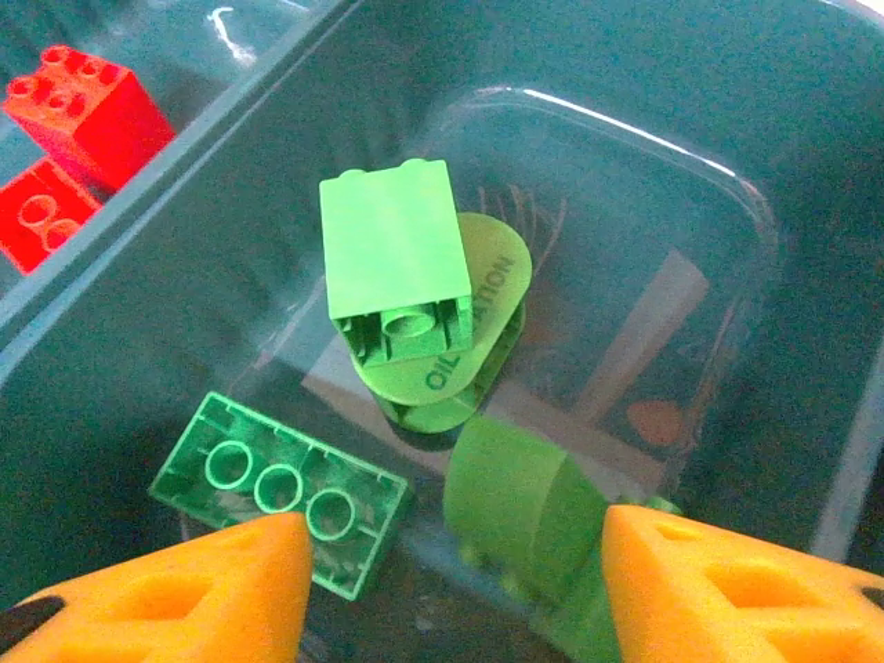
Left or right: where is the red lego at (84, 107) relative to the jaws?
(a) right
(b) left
b
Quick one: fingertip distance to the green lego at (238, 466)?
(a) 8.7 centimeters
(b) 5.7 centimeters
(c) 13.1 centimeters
a
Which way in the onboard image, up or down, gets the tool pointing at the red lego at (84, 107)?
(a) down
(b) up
b
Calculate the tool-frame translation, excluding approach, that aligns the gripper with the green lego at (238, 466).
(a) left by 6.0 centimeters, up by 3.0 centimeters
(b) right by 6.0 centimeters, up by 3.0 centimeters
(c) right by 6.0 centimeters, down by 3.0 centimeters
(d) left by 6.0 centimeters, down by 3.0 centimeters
d
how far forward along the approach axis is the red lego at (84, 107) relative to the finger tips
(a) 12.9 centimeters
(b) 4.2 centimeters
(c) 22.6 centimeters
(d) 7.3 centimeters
a
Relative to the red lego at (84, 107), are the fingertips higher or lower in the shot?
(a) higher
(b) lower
b
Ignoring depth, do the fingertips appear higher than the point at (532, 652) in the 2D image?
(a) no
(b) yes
b
